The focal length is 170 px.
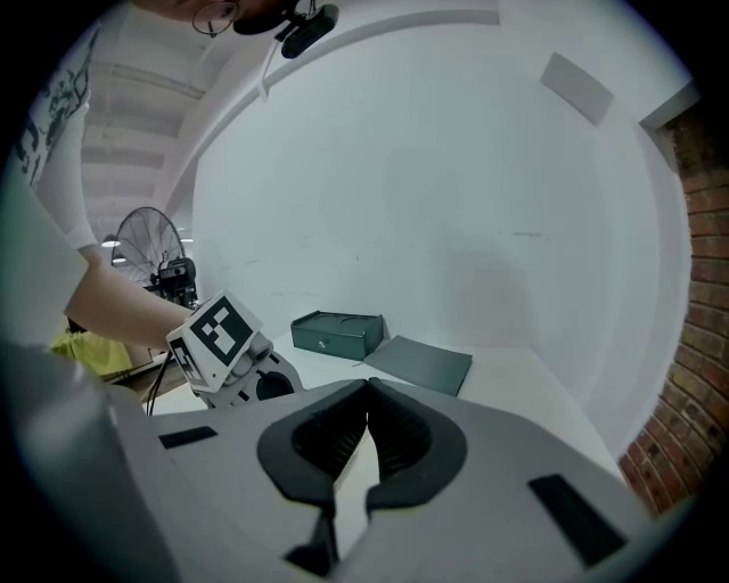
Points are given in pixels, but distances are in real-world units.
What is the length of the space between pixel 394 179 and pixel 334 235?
10.29 inches

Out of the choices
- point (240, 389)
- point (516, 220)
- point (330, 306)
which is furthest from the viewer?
point (330, 306)

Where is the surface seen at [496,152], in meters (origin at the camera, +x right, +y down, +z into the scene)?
(0.363, -0.386, 0.327)

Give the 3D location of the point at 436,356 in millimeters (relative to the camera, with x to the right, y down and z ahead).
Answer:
(188, 173, 415)

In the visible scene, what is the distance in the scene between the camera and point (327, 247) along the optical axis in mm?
578

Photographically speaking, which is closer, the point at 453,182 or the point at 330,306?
the point at 453,182

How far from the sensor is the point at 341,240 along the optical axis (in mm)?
554

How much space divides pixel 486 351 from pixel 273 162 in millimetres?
1098

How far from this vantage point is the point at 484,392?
277 mm

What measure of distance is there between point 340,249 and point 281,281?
1.052 ft

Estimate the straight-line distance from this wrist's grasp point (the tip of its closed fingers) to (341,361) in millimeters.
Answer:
364

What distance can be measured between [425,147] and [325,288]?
561 millimetres

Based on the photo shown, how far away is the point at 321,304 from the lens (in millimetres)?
628

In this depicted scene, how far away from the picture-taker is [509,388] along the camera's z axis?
0.267 metres

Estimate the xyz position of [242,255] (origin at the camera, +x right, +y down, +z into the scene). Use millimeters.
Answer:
(-658, -190, 799)

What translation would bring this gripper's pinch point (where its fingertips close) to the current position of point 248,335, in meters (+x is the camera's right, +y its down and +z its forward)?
(-0.125, -0.002, 0.065)

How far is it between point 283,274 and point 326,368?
45.2cm

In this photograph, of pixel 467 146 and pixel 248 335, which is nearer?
pixel 248 335

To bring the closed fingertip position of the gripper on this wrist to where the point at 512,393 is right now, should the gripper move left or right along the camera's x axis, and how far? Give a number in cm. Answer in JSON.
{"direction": "right", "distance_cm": 30.5}

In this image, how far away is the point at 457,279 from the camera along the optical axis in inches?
17.15

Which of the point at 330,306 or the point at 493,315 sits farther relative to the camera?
the point at 330,306

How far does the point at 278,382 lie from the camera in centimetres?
21.0

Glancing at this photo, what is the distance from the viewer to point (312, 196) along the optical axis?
22.39 inches

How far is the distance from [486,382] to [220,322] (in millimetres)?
477

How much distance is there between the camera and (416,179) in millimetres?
430

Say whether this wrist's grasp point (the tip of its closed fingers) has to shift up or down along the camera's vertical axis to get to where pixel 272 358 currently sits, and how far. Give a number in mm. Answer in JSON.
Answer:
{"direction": "down", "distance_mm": 44}

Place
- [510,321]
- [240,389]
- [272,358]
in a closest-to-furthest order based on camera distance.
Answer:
1. [240,389]
2. [272,358]
3. [510,321]
